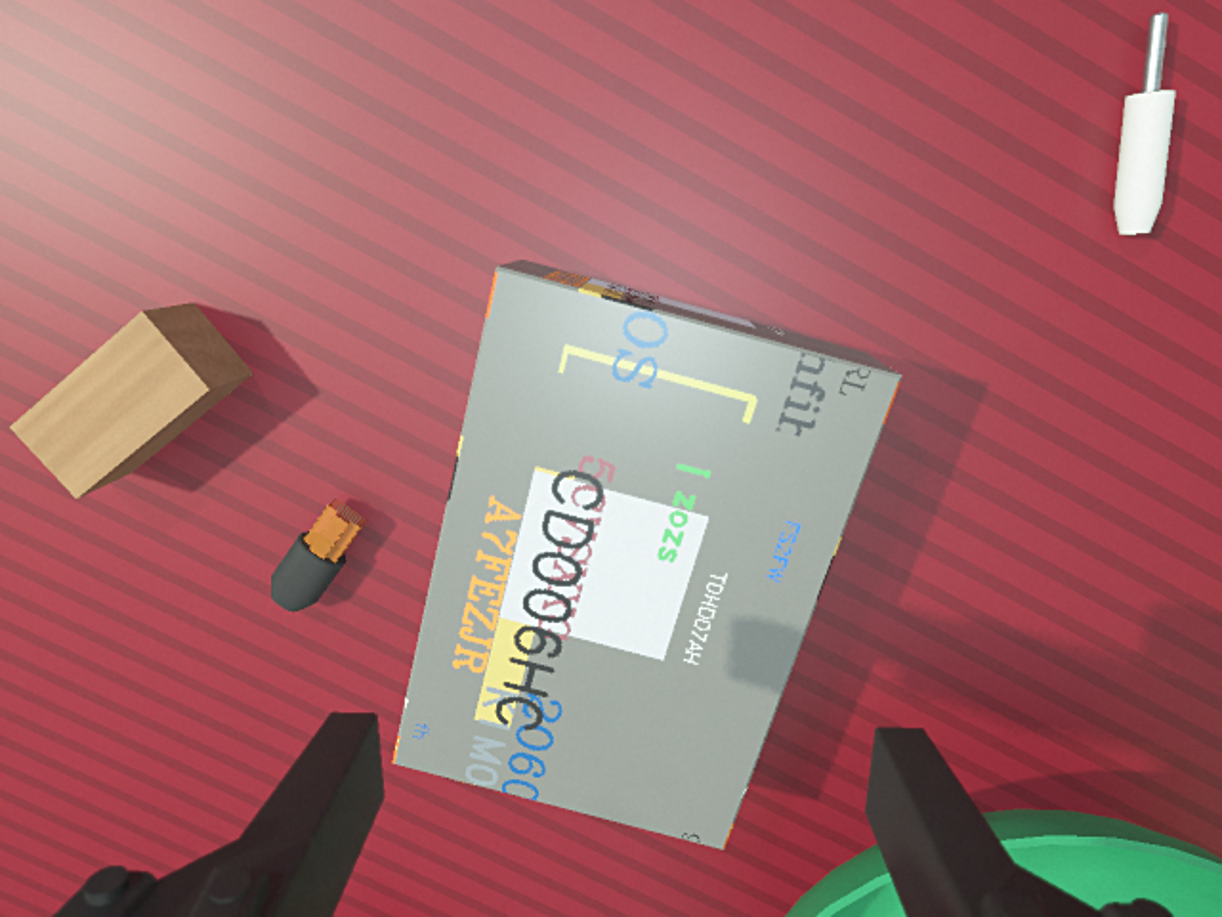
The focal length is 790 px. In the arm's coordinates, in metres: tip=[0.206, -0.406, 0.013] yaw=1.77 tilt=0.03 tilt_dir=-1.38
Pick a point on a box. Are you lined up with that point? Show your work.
Box: at (632, 549)
Going straight down, the gripper lands at: (637, 571)
Gap right in the picture ≈ -0.001 m
Gap up in the picture ≈ 0.005 m
Picture right, in the arm's axes = (cos(yaw), sin(yaw)) = (cos(1.77), sin(1.77)) = (-0.198, 0.980)
Picture up, in the arm's axes = (-sin(yaw), cos(yaw)) = (-0.980, -0.198)
Move = gap right × picture right + gap up × picture up = -0.001 × (-0.198, 0.980) + 0.005 × (-0.980, -0.198) = (-0.005, -0.002) m
Target = tip + move = (0.206, -0.406) + (-0.005, -0.002) = (0.201, -0.408) m
Length of the move = √((-0.005)² + (-0.002)²) = 0.005 m
Lined up (within 0.02 m)? 0.005 < 0.02, so yes
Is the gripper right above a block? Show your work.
Block: at (130, 398)
Going straight down, the gripper lands at: (637, 571)
Gap right in the picture ≈ -0.141 m
Gap up in the picture ≈ 0.039 m
Picture right, in the arm's axes = (cos(yaw), sin(yaw)) = (cos(1.77), sin(1.77)) = (-0.198, 0.980)
Picture up, in the arm's axes = (-sin(yaw), cos(yaw)) = (-0.980, -0.198)
Move = gap right × picture right + gap up × picture up = -0.141 × (-0.198, 0.980) + 0.039 × (-0.980, -0.198) = (-0.010, -0.146) m
Target = tip + move = (0.206, -0.406) + (-0.010, -0.146) = (0.196, -0.552) m
Length of the move = √((-0.010)² + (-0.146)²) = 0.146 m
Lined up (within 0.02 m)? 0.146 ≥ 0.02, so no
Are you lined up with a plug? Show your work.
Plug: at (316, 558)
Going straight down, the gripper lands at: (637, 571)
Gap right in the picture ≈ -0.098 m
Gap up in the picture ≈ -0.012 m
Picture right, in the arm's axes = (cos(yaw), sin(yaw)) = (cos(1.77), sin(1.77)) = (-0.198, 0.980)
Picture up, in the arm's axes = (-sin(yaw), cos(yaw)) = (-0.980, -0.198)
Move = gap right × picture right + gap up × picture up = -0.098 × (-0.198, 0.980) + (-0.012) × (-0.980, -0.198) = (0.031, -0.094) m
Target = tip + move = (0.206, -0.406) + (0.031, -0.094) = (0.237, -0.500) m
Length of the move = √(0.031² + (-0.094)²) = 0.099 m
Lined up (within 0.02 m)? 0.099 ≥ 0.02, so no
